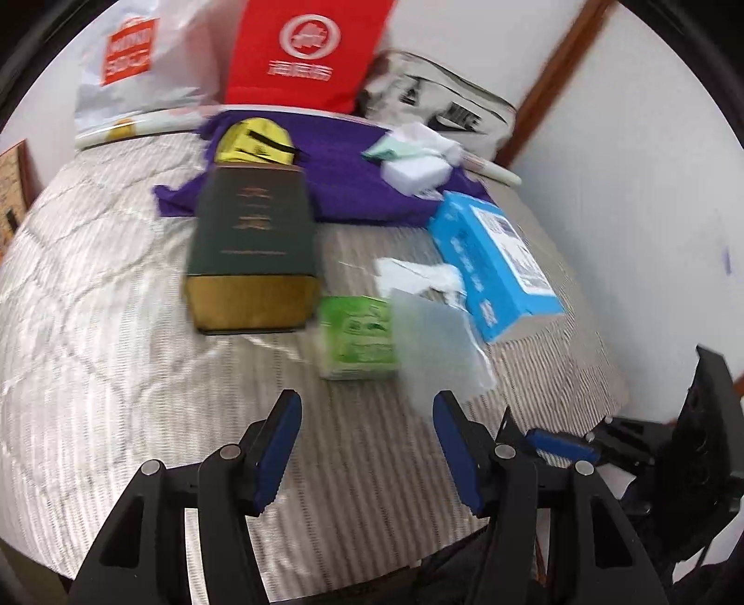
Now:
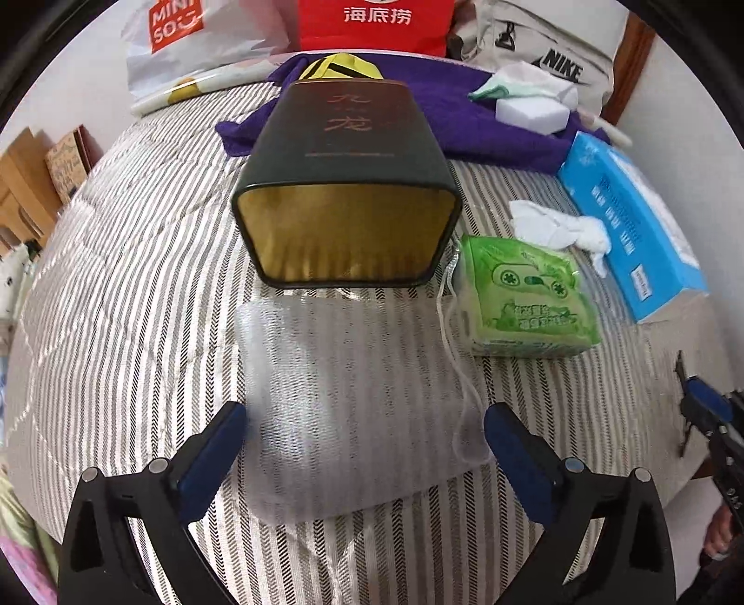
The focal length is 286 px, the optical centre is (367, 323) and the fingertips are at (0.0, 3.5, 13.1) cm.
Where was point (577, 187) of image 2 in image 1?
[441, 238]
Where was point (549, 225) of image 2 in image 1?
[409, 275]
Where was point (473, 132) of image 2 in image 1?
[353, 203]
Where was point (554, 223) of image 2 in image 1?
[413, 273]
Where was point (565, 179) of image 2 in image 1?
[433, 230]
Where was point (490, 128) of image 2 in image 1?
[368, 197]
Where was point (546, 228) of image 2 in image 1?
[406, 278]
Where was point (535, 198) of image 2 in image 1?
[403, 251]
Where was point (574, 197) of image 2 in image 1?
[439, 246]
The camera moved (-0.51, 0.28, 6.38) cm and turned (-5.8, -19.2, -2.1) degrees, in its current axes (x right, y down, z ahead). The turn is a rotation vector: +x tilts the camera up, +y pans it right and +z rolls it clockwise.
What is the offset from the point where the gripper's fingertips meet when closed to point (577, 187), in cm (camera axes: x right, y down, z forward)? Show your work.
Match in image 1: (441, 238)
Lens distortion: too large to triangulate
Depth: about 17.6 cm
Right of the camera: about 18.1 cm
Down from the camera: about -11.7 cm
From the fingertips = (right, down, depth) - fingertips = (18.1, -11.7, 17.6) - (0.0, 3.5, 13.1) = (18.1, -15.2, 4.5) cm
If I closed now, would that point be between the fingertips? no
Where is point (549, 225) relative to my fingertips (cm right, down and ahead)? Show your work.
Match in image 1: (409, 275)
Lens distortion: too large to triangulate
Depth: about 15.7 cm
Right of the camera: about 12.3 cm
Down from the camera: about -6.6 cm
From the fingertips = (right, down, depth) - fingertips = (12.3, -6.6, 15.7) - (0.0, 3.5, 13.1) = (12.3, -10.1, 2.6) cm
If I closed now, would that point be between the fingertips? no
